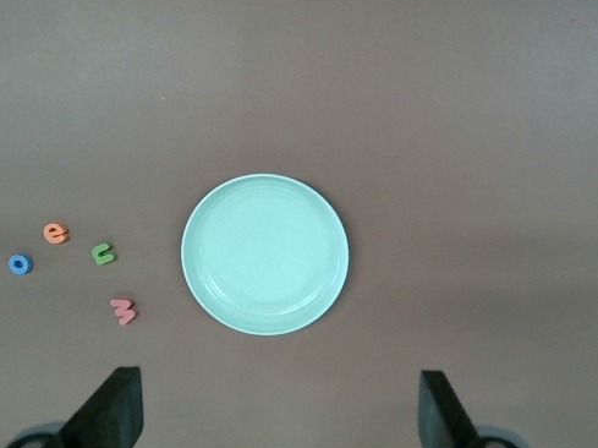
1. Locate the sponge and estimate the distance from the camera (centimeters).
Can't see any sponge
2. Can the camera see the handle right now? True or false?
False
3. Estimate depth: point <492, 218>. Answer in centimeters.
56.4
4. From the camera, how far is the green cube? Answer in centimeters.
No green cube in this image
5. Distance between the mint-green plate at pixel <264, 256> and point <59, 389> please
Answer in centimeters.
33.8
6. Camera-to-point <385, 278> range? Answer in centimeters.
58.7
